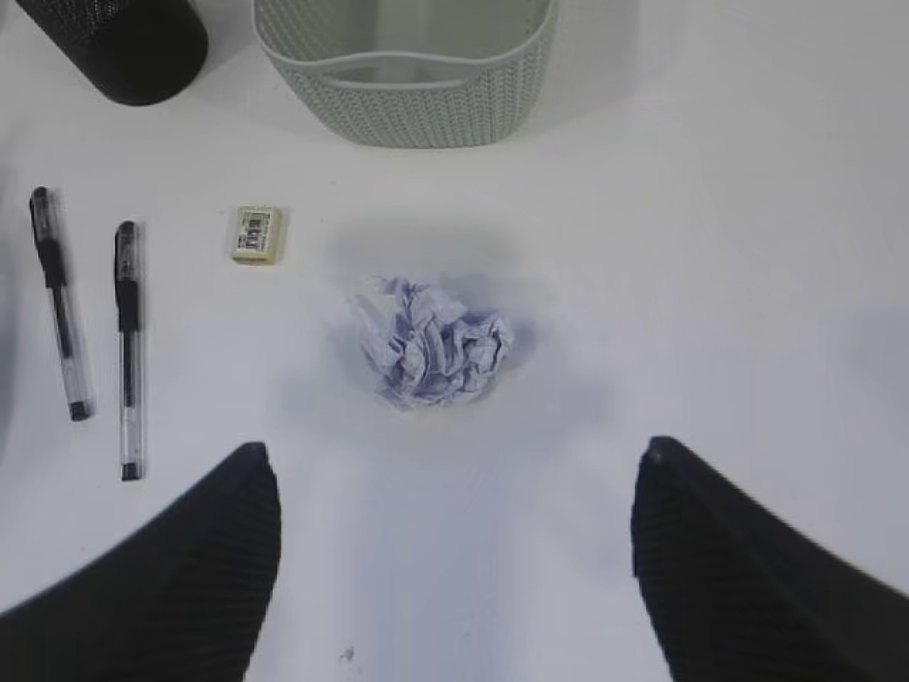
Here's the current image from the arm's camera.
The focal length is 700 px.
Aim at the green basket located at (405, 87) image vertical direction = up
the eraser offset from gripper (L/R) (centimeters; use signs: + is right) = -10
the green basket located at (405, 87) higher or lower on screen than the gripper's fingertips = higher
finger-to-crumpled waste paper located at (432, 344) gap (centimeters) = 21
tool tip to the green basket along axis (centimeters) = 25
